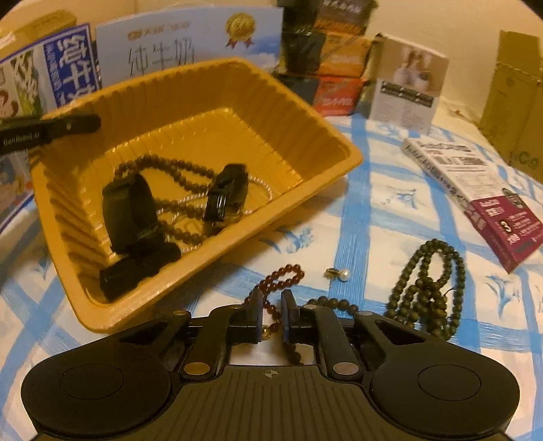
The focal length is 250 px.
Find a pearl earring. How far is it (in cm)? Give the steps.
Location: (341, 274)
Edges: (324, 274), (350, 276)
Span in pixels = sqrt((350 - 324)**2 + (276 - 274)**2) = 26 px
Physical span ~ 2.0 cm
Distance from the camera = focal length * physical span / span in pixels = 250 * 2.0 / 26 = 19.2 cm
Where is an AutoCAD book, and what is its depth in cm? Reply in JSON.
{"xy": [475, 190], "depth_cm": 26.6}
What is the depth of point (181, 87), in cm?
24.1
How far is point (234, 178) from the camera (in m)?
0.21
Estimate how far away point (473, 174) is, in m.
0.30
